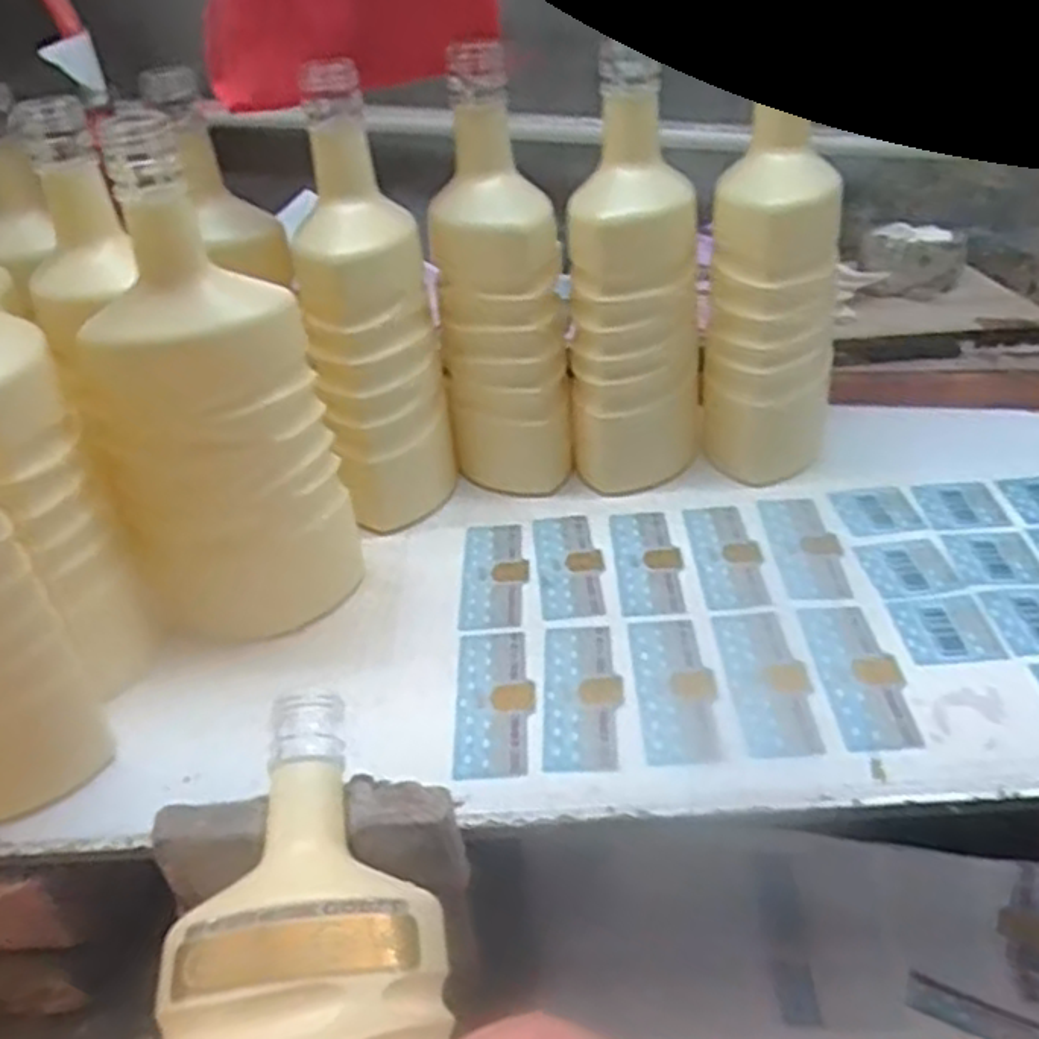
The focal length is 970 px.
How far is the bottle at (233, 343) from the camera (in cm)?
47.6
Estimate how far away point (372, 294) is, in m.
0.515
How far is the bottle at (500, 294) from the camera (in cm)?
57.1
